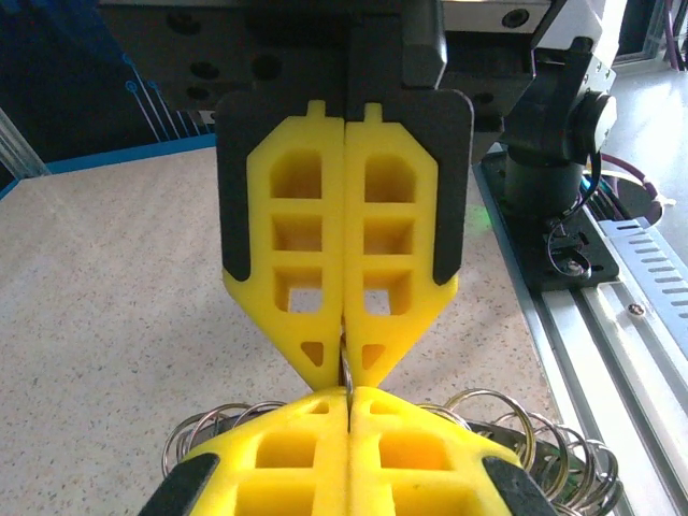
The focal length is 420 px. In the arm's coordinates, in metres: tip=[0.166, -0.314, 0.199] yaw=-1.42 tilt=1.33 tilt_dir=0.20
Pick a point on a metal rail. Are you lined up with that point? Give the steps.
Metal rail: pixel (607, 312)
Going straight down, the gripper lands at: (349, 411)
Error right in the picture ≈ 0.159 m
Error up in the picture ≈ 0.160 m
Picture right, in the arm's axes = (cos(yaw), sin(yaw)) = (cos(-1.42), sin(-1.42)) = (0.150, -0.989)
Picture up, in the arm's axes = (-sin(yaw), cos(yaw)) = (0.989, 0.150)
Move = error right × picture right + error up × picture up = 0.159 × (0.150, -0.989) + 0.160 × (0.989, 0.150) = (0.182, -0.133) m
Target = tip + move = (0.166, -0.314) + (0.182, -0.133) = (0.348, -0.447) m
Length of the move = √(0.182² + (-0.133)²) = 0.225 m
Lined up (within 0.02 m)? 0.225 ≥ 0.02, so no
